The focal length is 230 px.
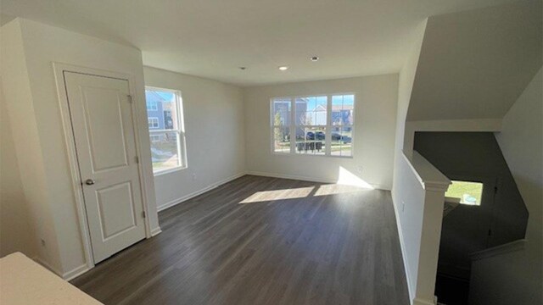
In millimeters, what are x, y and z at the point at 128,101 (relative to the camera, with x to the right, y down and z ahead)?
(-1690, -607, 2666)

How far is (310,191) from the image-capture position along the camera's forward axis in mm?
4762

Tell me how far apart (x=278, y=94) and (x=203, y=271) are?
4.28 metres

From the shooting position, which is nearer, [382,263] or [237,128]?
[382,263]

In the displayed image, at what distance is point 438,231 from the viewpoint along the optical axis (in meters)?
1.74

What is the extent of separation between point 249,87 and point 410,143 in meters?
4.00

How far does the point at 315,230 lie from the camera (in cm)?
314

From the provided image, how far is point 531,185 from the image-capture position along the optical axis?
7.77ft

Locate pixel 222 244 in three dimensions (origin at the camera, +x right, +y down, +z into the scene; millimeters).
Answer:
(-607, 1145, 2805)

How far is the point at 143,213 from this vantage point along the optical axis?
2914 mm

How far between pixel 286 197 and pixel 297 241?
157 cm

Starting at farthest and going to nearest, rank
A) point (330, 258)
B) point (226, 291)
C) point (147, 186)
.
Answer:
point (147, 186) > point (330, 258) > point (226, 291)

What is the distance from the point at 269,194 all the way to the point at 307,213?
3.72ft

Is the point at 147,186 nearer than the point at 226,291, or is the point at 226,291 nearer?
the point at 226,291

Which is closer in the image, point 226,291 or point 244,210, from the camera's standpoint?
point 226,291

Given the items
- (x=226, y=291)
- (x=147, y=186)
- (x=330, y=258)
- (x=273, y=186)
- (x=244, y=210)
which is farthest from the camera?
(x=273, y=186)

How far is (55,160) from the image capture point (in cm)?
212

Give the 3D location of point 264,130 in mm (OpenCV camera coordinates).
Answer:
(-189, -589, 5910)

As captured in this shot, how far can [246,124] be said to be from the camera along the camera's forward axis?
6086 mm

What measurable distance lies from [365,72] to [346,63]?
98 cm

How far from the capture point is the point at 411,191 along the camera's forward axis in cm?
236

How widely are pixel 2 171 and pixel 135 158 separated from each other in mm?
1117

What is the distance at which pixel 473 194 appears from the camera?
152 inches
